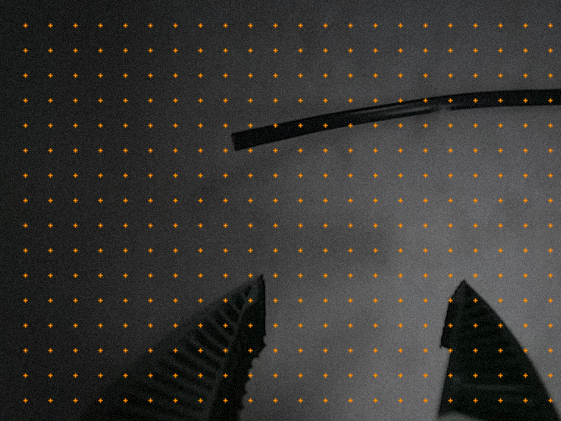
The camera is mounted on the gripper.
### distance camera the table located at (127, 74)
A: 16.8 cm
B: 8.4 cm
A

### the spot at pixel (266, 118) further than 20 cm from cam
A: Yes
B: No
B

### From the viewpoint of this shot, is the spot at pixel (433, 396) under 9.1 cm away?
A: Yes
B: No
B

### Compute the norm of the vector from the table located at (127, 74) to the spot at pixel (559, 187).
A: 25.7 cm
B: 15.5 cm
B

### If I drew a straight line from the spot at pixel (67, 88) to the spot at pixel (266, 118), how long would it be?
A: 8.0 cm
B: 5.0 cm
A

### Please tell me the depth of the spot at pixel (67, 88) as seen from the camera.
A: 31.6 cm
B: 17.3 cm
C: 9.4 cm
B

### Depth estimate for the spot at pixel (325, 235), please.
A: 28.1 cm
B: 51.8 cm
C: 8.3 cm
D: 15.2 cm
D

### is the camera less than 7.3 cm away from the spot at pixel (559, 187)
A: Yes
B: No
B

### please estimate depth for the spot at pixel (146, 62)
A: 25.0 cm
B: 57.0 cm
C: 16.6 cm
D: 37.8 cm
C

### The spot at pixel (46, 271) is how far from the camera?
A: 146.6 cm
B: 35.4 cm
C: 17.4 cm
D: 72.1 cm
C

